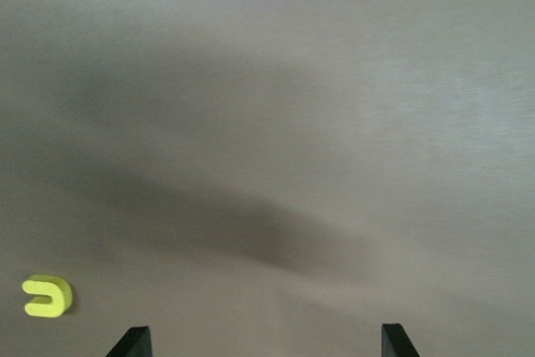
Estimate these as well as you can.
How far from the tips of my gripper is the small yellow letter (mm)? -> 138 millimetres, roughly.
